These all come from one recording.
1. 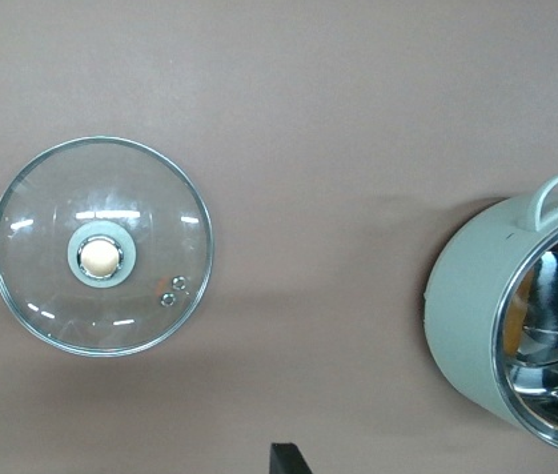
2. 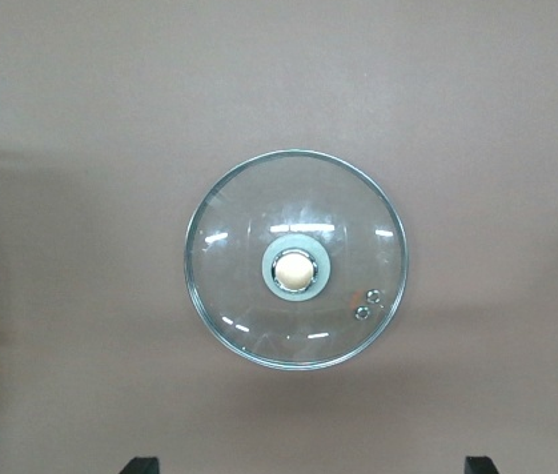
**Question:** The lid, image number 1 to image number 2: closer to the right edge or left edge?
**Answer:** Right edge

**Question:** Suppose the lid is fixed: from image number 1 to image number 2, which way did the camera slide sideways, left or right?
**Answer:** Left

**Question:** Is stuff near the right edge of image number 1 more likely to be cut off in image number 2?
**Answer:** Yes

